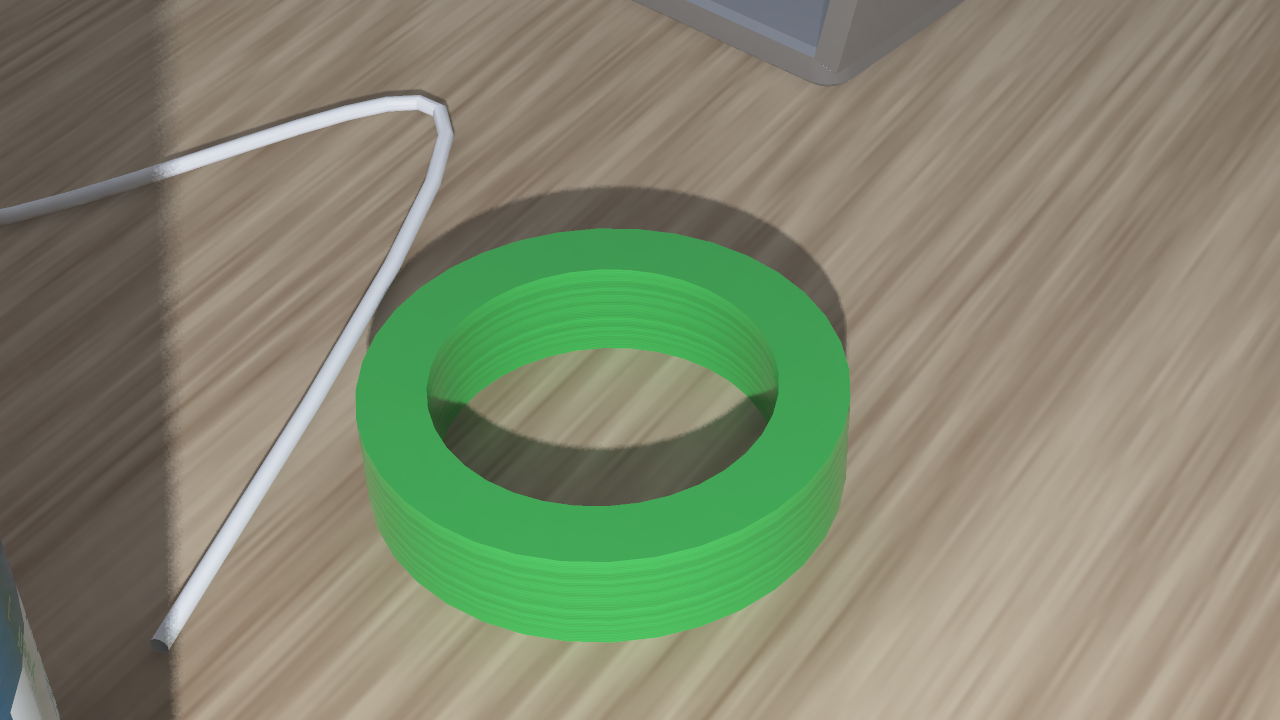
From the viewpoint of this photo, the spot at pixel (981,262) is 50.3 cm away.
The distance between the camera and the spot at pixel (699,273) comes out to 46.5 cm.
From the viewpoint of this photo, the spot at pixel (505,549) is 40.2 cm away.
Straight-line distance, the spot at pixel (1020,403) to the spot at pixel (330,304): 16.8 cm.
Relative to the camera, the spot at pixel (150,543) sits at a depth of 43.9 cm.
